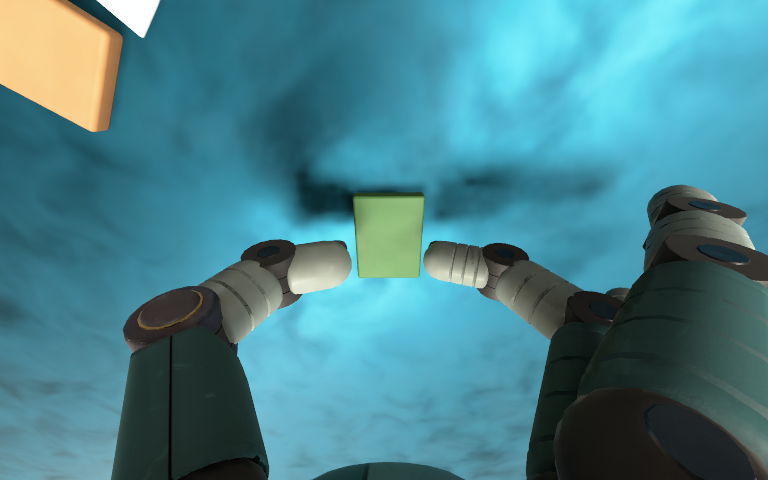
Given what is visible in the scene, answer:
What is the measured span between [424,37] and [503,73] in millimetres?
50

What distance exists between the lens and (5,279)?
0.784ft

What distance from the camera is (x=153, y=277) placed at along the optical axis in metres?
0.237

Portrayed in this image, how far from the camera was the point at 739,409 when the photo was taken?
4.7 centimetres

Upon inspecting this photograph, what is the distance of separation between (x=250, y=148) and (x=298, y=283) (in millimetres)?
97

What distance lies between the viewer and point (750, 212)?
0.204 m

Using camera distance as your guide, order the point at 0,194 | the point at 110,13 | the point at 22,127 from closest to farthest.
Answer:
the point at 110,13
the point at 22,127
the point at 0,194

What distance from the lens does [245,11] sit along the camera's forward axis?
0.487 feet

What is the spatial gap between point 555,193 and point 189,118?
25.0cm

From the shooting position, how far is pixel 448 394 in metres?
0.318

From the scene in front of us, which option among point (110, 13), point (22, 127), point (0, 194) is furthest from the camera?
point (0, 194)

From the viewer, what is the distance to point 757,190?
19.6 cm

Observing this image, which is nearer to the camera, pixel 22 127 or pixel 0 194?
pixel 22 127

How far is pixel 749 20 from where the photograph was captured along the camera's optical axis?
0.489 ft

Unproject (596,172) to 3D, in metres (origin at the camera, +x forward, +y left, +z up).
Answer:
(0.190, -0.146, 0.046)

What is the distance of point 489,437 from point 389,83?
1.401 feet

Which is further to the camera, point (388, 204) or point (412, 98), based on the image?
point (388, 204)

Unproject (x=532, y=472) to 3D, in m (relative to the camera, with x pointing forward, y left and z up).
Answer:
(0.081, -0.043, -0.068)

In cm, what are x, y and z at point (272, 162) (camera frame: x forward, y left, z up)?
(18.8, 7.6, 5.3)

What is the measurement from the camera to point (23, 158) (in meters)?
0.188

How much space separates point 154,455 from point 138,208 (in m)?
0.198

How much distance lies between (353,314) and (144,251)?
17.9cm
